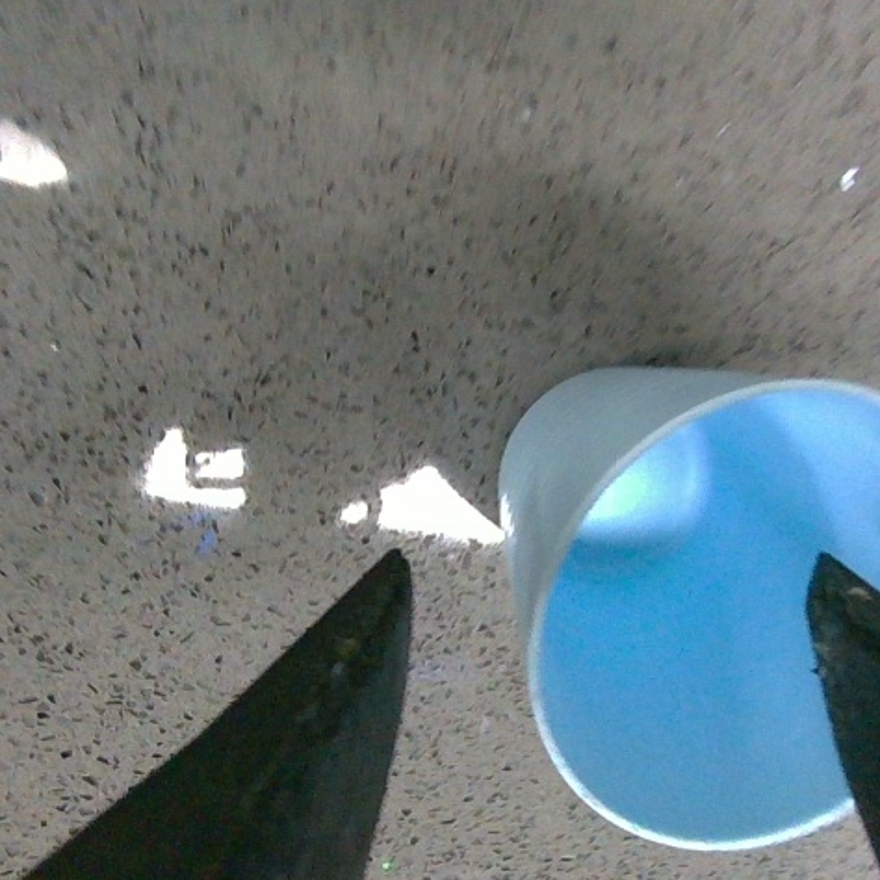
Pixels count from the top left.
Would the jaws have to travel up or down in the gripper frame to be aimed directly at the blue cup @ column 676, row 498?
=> down
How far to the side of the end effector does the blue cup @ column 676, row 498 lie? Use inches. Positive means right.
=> 1.0
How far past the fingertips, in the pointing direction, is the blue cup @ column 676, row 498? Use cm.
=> 7.8
